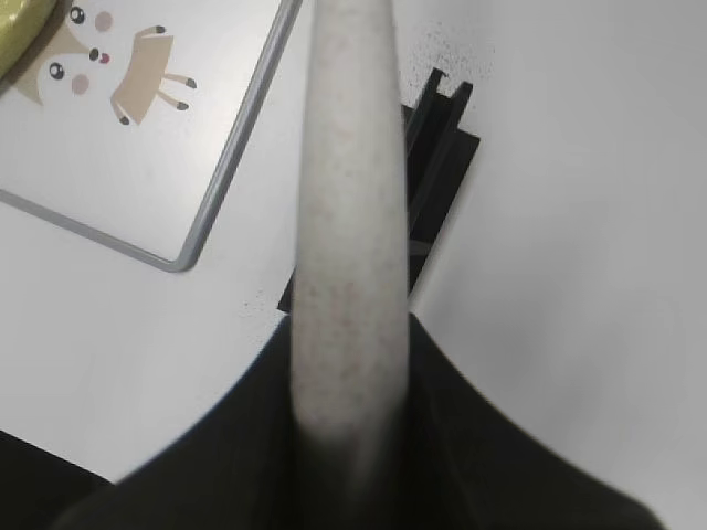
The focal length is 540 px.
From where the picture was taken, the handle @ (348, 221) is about 87 millimeters away.
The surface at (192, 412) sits 376 millimeters from the camera.
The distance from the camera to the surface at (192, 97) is 350 millimeters.
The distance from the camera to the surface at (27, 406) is 378 millimeters.
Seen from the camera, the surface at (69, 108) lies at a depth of 354 millimeters.
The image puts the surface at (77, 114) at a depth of 354 millimeters.
